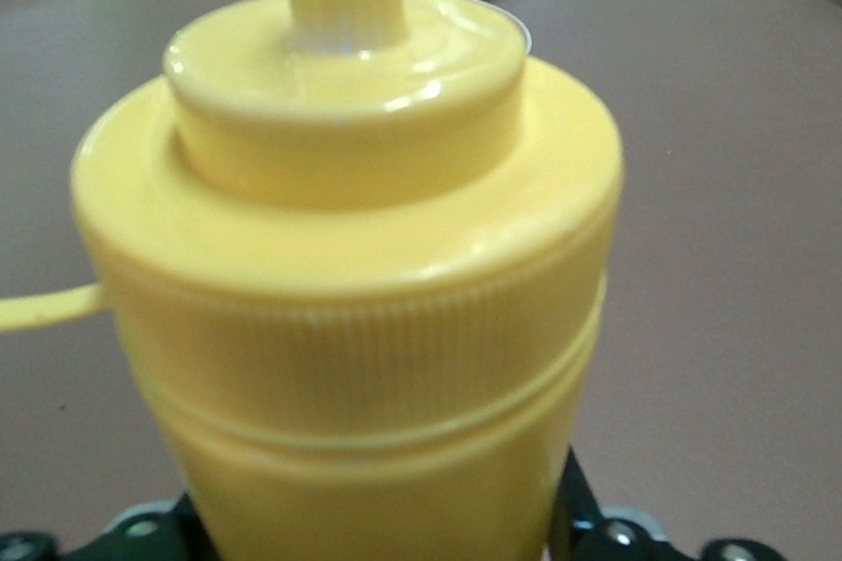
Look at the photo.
- I need to know whether the yellow squeeze bottle is less than 7 centimetres from the hand's fingertips.
= no
